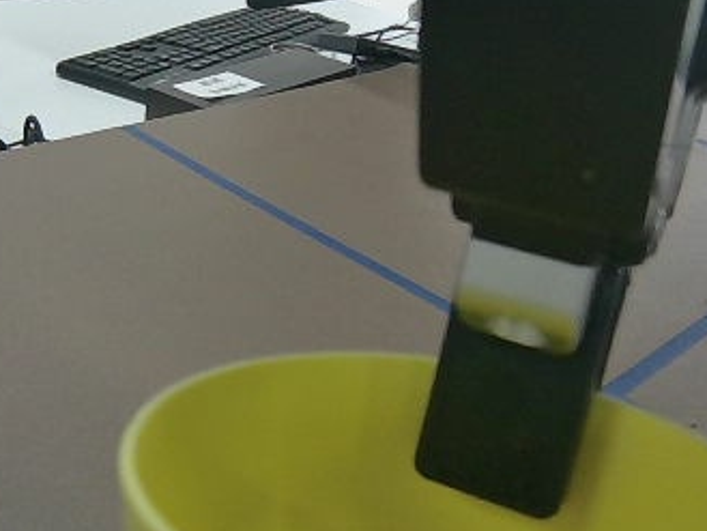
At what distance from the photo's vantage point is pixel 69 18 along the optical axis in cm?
128.8

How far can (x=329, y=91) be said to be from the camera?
83.5 centimetres

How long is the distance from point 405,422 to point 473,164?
0.153 feet

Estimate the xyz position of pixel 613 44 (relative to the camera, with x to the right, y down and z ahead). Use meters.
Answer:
(0.034, -0.029, 0.129)

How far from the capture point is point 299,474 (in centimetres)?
17.0

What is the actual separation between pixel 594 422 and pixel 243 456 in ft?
0.185

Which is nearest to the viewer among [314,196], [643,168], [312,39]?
[643,168]

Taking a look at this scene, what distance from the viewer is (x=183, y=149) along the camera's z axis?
68.6cm

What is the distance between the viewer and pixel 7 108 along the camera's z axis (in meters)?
0.990

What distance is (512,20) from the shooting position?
13.2 cm

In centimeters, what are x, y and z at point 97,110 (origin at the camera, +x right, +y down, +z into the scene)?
(-26.4, -15.9, 101.1)

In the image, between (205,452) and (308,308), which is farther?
(308,308)

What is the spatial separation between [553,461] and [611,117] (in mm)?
52

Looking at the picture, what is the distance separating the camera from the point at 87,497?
0.381m

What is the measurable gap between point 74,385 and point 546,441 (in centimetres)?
32.7

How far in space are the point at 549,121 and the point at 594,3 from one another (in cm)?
1.9

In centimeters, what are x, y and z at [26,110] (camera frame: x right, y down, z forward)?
(-33.1, -15.7, 99.1)

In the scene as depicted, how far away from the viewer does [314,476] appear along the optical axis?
0.558 feet

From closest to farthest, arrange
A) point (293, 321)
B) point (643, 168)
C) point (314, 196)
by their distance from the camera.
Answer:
point (643, 168) → point (293, 321) → point (314, 196)

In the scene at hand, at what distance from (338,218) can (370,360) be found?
451 millimetres

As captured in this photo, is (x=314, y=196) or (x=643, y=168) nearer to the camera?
(x=643, y=168)

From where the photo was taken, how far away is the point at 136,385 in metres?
0.445

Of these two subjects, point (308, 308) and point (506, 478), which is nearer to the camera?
point (506, 478)
